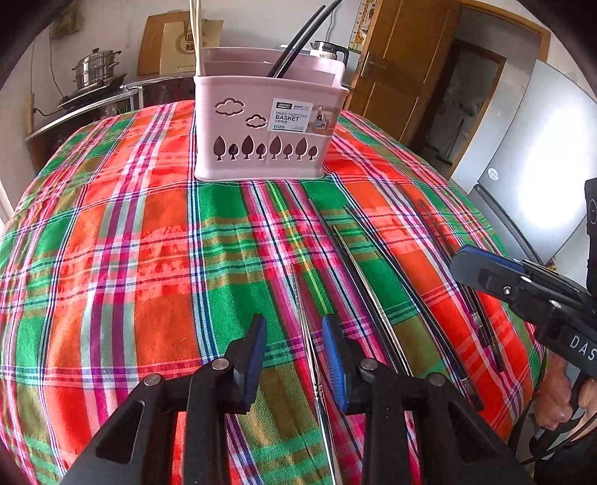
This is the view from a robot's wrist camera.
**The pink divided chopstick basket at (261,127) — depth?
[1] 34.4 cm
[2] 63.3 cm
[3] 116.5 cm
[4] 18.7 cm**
4

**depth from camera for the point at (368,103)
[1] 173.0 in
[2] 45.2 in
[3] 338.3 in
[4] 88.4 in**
2

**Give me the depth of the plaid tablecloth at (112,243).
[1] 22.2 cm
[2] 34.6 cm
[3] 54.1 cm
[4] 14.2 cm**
4

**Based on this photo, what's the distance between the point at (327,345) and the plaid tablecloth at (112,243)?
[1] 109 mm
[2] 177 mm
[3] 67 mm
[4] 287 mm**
2

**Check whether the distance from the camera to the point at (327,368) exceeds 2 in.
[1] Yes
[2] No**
1

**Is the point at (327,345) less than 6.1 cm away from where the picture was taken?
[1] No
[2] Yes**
1

